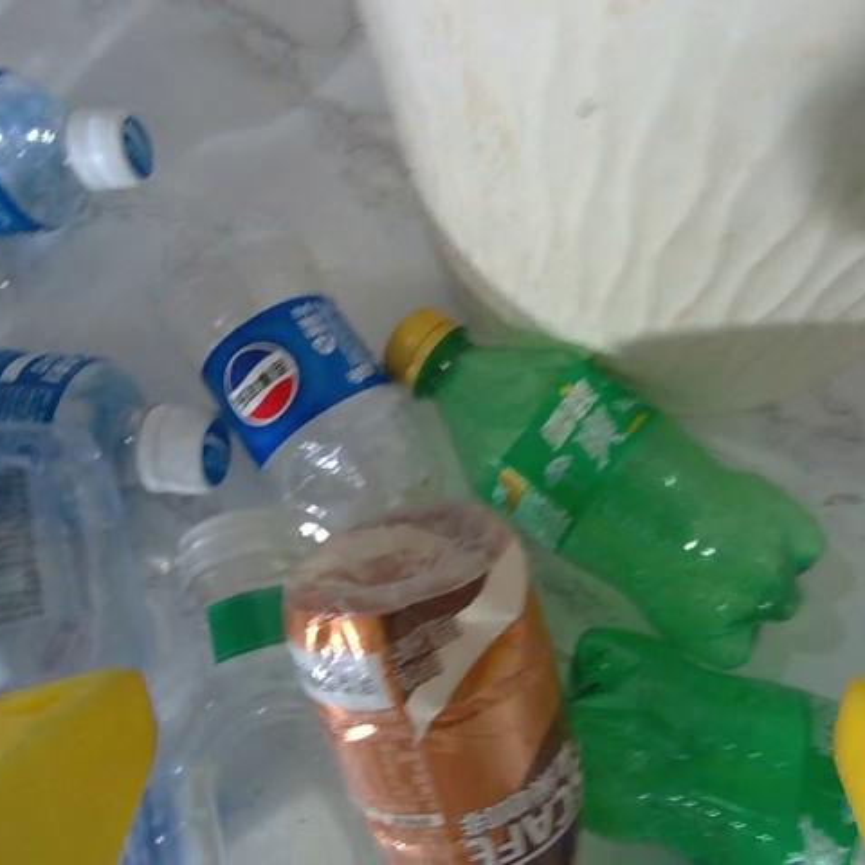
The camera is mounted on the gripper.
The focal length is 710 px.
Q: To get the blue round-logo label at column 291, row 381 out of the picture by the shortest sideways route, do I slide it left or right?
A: Left.
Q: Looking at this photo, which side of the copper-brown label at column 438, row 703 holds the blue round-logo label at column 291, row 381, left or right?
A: Left.
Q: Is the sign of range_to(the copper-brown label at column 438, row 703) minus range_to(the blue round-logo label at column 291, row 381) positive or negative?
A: Negative.
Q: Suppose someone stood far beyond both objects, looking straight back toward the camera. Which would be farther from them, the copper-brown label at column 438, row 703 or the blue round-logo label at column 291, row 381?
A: The copper-brown label.
